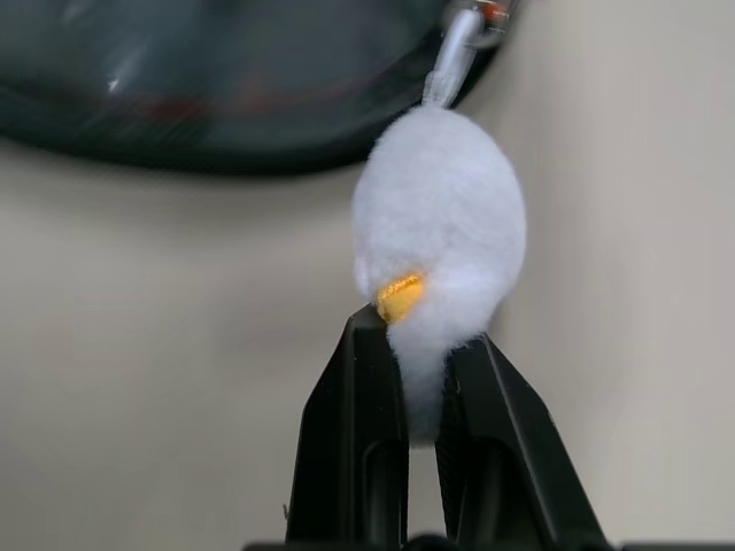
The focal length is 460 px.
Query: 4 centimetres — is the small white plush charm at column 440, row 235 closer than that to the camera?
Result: No
